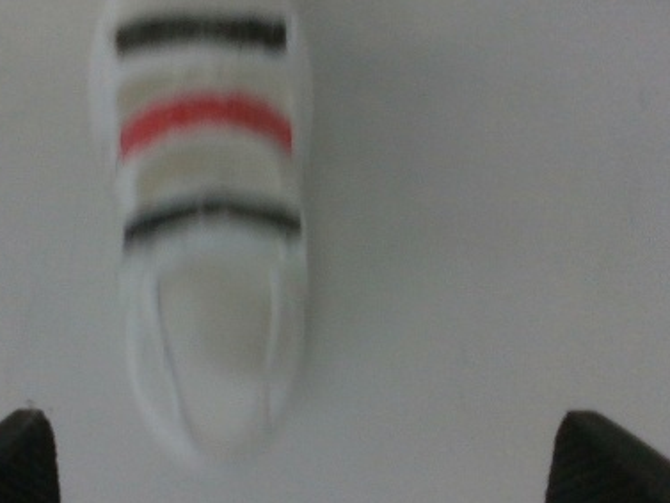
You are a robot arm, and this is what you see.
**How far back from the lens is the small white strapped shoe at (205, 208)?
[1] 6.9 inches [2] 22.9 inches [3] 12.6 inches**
1

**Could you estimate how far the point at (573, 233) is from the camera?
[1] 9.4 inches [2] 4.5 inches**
1

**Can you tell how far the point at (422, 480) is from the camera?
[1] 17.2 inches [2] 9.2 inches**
2

